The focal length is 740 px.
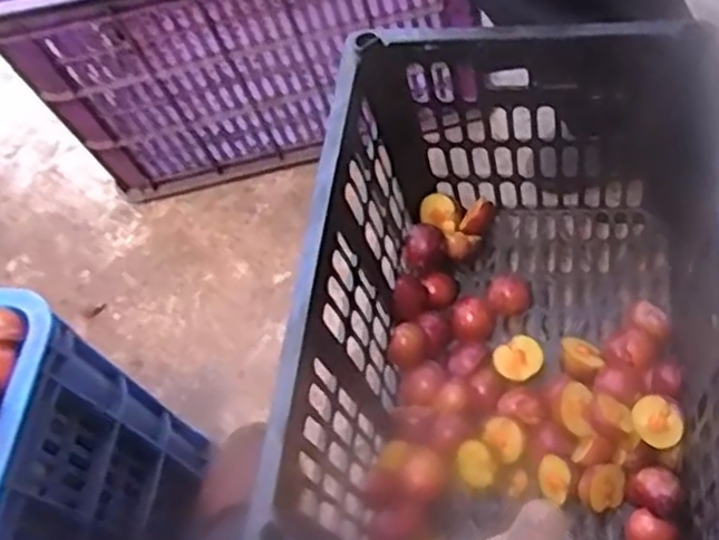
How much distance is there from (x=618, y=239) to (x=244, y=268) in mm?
469

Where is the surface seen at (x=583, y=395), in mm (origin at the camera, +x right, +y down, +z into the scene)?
(224, 125, 707)

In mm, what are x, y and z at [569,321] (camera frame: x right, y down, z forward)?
(240, 59, 818)

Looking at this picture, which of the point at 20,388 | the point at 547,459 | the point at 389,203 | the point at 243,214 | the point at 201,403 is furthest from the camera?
the point at 243,214

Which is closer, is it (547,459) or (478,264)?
(547,459)

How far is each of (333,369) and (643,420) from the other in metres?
0.290

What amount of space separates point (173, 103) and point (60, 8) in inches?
5.84

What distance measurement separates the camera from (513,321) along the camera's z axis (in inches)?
33.55

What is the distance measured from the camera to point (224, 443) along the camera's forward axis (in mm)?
852

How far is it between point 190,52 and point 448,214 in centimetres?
33.1

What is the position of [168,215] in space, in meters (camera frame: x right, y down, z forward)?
(-0.241, -0.067, 1.074)

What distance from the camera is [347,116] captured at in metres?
0.687

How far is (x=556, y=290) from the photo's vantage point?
2.782 feet

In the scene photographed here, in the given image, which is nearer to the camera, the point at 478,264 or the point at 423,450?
the point at 423,450

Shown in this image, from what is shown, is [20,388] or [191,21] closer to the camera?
[20,388]

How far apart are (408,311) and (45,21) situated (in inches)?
18.34

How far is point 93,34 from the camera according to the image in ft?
2.885

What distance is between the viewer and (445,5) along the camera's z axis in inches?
34.57

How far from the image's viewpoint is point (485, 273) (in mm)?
887

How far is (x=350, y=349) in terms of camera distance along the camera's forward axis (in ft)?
2.209

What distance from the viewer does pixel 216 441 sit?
0.861m

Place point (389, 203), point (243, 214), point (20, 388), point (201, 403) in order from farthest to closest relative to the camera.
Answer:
point (243, 214)
point (201, 403)
point (389, 203)
point (20, 388)

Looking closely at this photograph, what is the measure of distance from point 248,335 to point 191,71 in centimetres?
30.3
